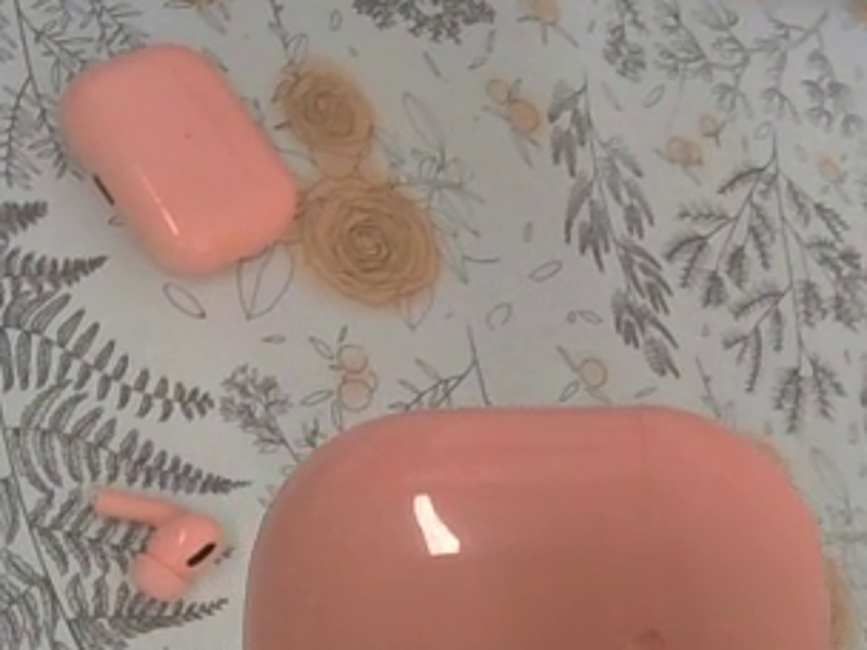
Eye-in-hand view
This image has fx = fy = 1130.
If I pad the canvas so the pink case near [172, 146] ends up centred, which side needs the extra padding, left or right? Left
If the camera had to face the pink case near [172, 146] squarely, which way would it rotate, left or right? Left
